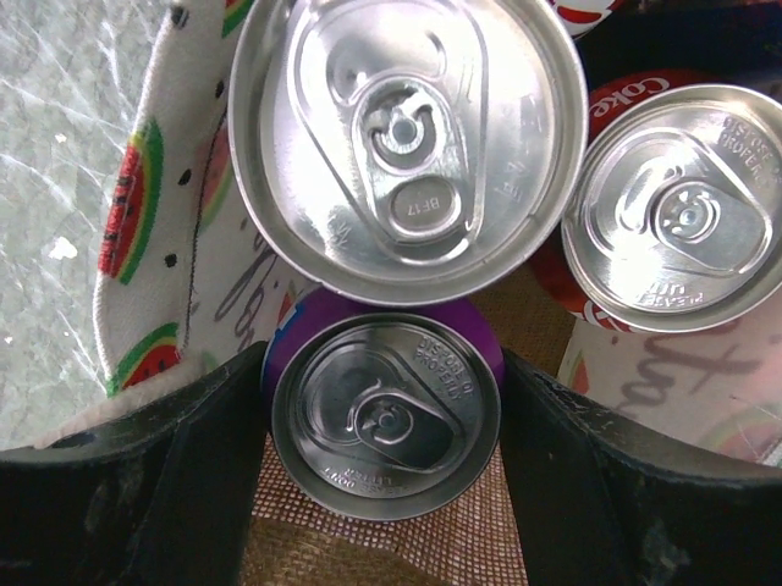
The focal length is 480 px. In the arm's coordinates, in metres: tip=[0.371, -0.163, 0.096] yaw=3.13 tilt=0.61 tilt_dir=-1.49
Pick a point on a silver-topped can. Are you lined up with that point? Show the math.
Silver-topped can: pixel (403, 136)
Spot straight below the gripper: (393, 356)
Error right in the image ~ 0.007 m
Error up in the image ~ 0.061 m
Image right, in the arm's axes = (cos(yaw), sin(yaw)) = (cos(3.13), sin(3.13)) = (-1.000, 0.012)
Image up, in the arm's axes = (-sin(yaw), cos(yaw)) = (-0.012, -1.000)
Move = error right * image right + error up * image up = 0.007 * (-1.000, 0.012) + 0.061 * (-0.012, -1.000) = (-0.008, -0.061) m
Target = tip + move = (0.371, -0.163) + (-0.008, -0.061) = (0.363, -0.224) m
Distance to move = sqrt((-0.008)**2 + (-0.061)**2) = 0.062 m
Lined up (within 0.02 m)? 0.062 >= 0.02, so no
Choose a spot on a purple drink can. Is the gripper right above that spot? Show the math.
Purple drink can: pixel (385, 416)
Spot straight below the gripper: (393, 356)
Error right in the image ~ 0.001 m
Error up in the image ~ -0.001 m
Image right, in the arm's axes = (cos(yaw), sin(yaw)) = (cos(3.13), sin(3.13)) = (-1.000, 0.012)
Image up, in the arm's axes = (-sin(yaw), cos(yaw)) = (-0.012, -1.000)
Move = error right * image right + error up * image up = 0.001 * (-1.000, 0.012) + (-0.001) * (-0.012, -1.000) = (-0.001, 0.001) m
Target = tip + move = (0.371, -0.163) + (-0.001, 0.001) = (0.370, -0.162) m
Distance to move = sqrt((-0.001)**2 + 0.001**2) = 0.001 m
Lined up (within 0.02 m)? 0.001 < 0.02, so yes
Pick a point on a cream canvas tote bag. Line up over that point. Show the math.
Cream canvas tote bag: pixel (153, 244)
Spot straight below the gripper: (393, 356)
Error right in the image ~ -0.042 m
Error up in the image ~ 0.043 m
Image right, in the arm's axes = (cos(yaw), sin(yaw)) = (cos(3.13), sin(3.13)) = (-1.000, 0.012)
Image up, in the arm's axes = (-sin(yaw), cos(yaw)) = (-0.012, -1.000)
Move = error right * image right + error up * image up = -0.042 * (-1.000, 0.012) + 0.043 * (-0.012, -1.000) = (0.041, -0.044) m
Target = tip + move = (0.371, -0.163) + (0.041, -0.044) = (0.412, -0.207) m
Distance to move = sqrt(0.041**2 + (-0.044)**2) = 0.060 m
Lined up to begin with (within 0.02 m)? 0.060 >= 0.02, so no
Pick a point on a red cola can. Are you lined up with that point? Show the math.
Red cola can: pixel (672, 214)
Spot straight below the gripper: (393, 356)
Error right in the image ~ 0.062 m
Error up in the image ~ 0.047 m
Image right, in the arm's axes = (cos(yaw), sin(yaw)) = (cos(3.13), sin(3.13)) = (-1.000, 0.012)
Image up, in the arm's axes = (-sin(yaw), cos(yaw)) = (-0.012, -1.000)
Move = error right * image right + error up * image up = 0.062 * (-1.000, 0.012) + 0.047 * (-0.012, -1.000) = (-0.063, -0.046) m
Target = tip + move = (0.371, -0.163) + (-0.063, -0.046) = (0.308, -0.209) m
Distance to move = sqrt((-0.063)**2 + (-0.046)**2) = 0.078 m
Lined up (within 0.02 m)? 0.078 >= 0.02, so no
